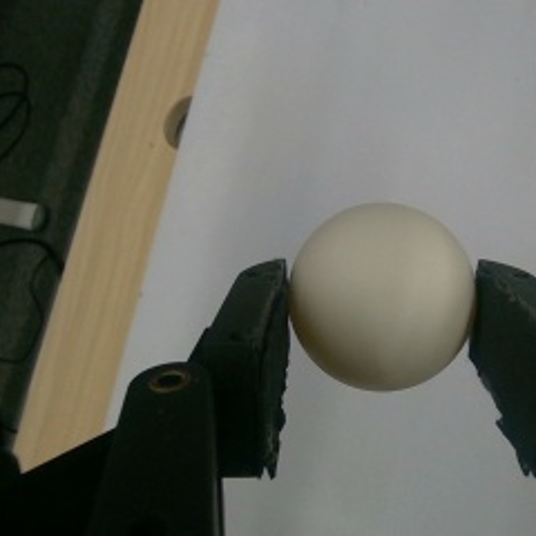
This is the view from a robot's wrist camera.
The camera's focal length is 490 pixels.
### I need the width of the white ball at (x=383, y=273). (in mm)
35

